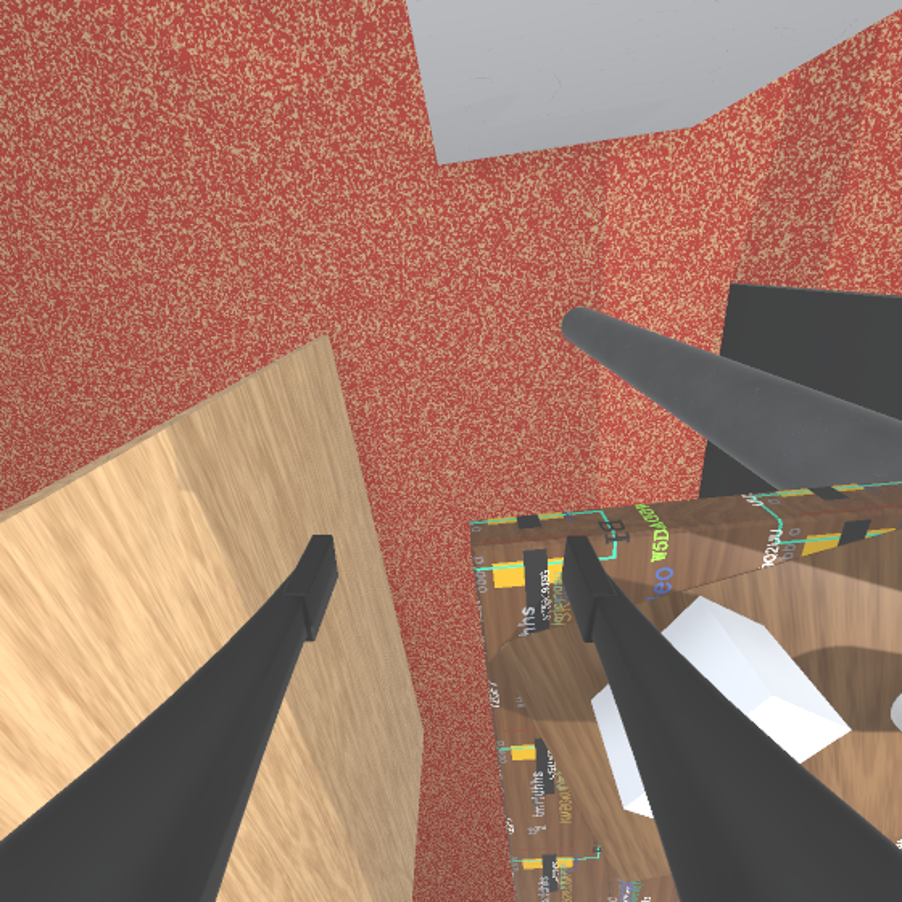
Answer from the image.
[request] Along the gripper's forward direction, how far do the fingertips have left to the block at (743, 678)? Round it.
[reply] Approx. 3 centimeters.
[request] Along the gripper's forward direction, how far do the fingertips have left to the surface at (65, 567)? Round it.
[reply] Approx. 17 centimeters.
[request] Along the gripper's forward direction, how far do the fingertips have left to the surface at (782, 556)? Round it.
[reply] Approx. 8 centimeters.
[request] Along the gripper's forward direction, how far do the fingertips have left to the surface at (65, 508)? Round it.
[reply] Approx. 20 centimeters.
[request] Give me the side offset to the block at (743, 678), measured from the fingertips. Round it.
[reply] 14 centimeters to the right.
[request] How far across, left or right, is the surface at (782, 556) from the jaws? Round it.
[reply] 18 centimeters to the right.
